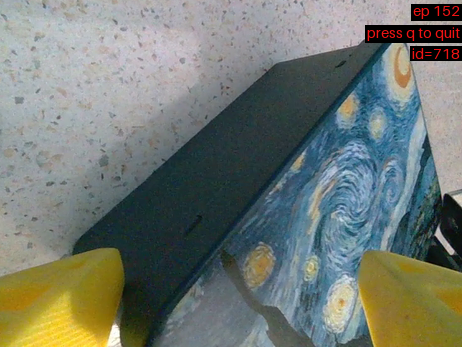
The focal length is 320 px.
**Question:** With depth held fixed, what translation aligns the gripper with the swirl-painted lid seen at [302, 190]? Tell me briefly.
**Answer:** Shift 2.1 cm to the right and 1.0 cm up.

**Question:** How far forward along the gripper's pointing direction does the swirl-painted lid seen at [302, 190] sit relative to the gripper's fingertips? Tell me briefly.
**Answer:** Roughly 2.4 cm ahead of the tips.

